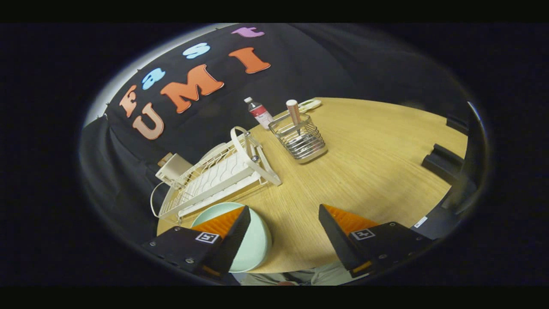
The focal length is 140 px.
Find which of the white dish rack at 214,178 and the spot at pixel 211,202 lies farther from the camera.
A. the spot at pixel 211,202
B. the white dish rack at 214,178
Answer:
B
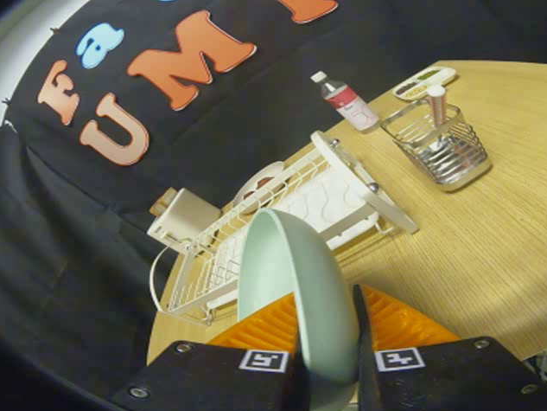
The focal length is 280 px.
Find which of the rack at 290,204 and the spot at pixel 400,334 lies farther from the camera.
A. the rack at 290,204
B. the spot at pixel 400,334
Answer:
A
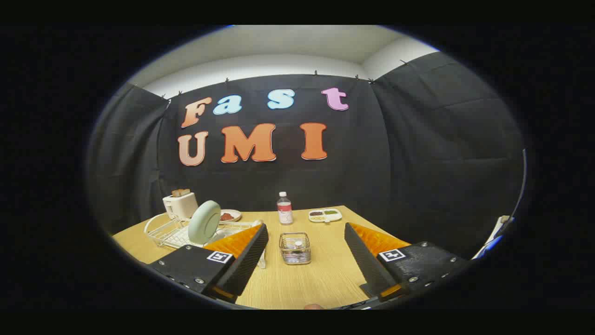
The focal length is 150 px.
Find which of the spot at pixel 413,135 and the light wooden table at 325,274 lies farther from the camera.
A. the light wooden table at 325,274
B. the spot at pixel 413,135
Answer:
B
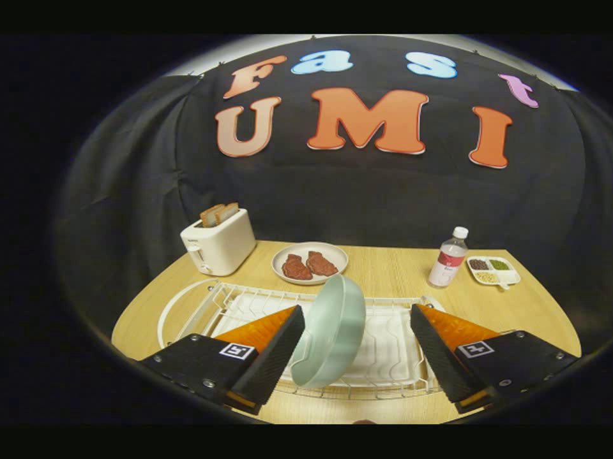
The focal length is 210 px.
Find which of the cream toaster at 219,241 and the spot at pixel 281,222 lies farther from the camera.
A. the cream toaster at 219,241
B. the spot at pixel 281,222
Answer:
B
